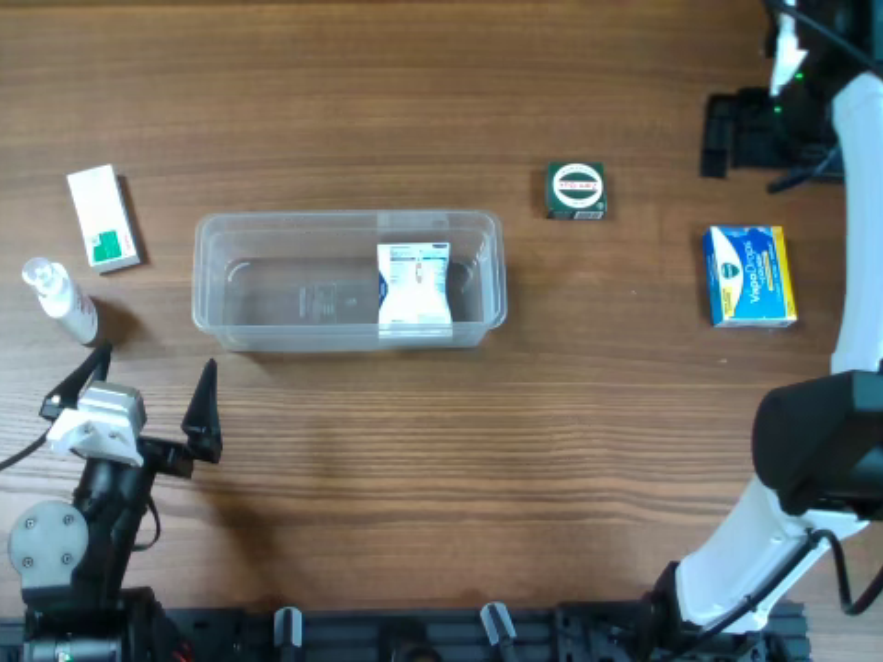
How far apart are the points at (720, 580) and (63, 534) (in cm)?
48.1
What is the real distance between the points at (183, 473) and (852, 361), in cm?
50.0
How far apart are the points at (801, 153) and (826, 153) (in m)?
0.020
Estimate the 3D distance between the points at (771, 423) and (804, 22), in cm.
28.1
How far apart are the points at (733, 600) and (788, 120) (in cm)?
36.0
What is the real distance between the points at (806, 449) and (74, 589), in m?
0.476
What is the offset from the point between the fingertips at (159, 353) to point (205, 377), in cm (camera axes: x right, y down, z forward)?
4.6, 2.0, -2.5
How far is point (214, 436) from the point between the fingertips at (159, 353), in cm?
8.9
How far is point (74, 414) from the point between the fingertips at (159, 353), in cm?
9.2
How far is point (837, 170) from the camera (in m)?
0.648
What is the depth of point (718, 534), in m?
0.642
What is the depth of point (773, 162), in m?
0.658
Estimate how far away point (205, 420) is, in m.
0.689
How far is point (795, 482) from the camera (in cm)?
50.1
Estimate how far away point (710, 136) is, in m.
0.691
